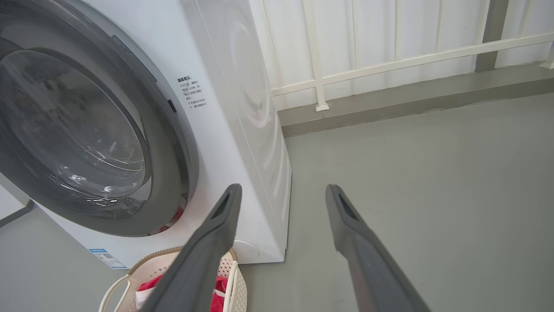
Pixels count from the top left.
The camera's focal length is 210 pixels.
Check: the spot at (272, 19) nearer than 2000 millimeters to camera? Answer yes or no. yes
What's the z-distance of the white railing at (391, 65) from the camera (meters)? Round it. 1.08 meters
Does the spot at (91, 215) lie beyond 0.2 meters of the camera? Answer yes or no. yes
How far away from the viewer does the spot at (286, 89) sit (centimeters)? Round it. 117 centimeters
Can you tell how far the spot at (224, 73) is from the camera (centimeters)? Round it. 37 centimeters
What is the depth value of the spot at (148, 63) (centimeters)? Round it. 30 centimeters
